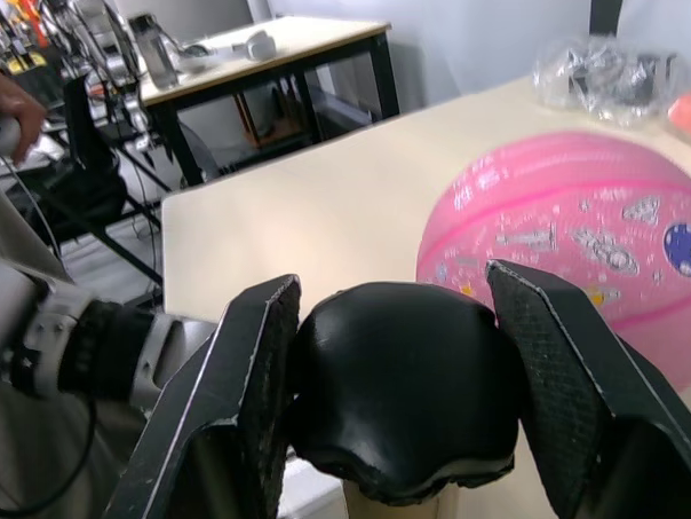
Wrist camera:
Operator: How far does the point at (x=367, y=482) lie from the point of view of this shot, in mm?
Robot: 65 millimeters
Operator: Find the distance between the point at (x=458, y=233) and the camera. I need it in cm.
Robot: 25.5 centimeters
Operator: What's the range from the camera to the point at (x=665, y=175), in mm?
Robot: 219 millimeters
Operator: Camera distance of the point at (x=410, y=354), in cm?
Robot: 7.5 centimeters
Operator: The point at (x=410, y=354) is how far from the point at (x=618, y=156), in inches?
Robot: 8.4 inches
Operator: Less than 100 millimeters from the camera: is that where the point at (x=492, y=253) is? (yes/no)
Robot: No
